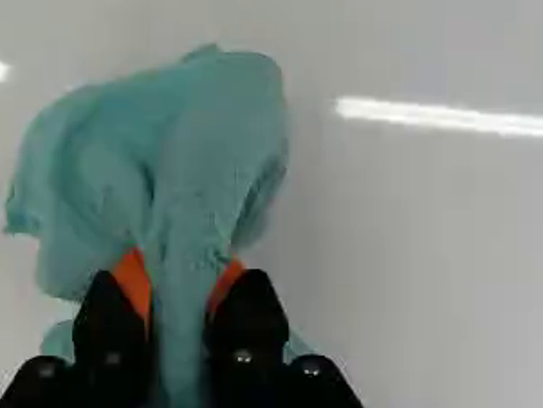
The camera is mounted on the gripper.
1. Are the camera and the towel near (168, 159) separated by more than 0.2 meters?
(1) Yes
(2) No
(2)
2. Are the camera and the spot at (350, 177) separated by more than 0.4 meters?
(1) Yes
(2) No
(2)
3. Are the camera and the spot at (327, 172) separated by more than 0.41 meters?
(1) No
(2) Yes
(1)
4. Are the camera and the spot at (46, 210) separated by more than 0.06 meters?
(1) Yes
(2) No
(1)
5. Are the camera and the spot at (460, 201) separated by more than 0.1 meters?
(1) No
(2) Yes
(2)
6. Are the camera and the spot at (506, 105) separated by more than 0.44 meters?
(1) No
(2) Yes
(1)
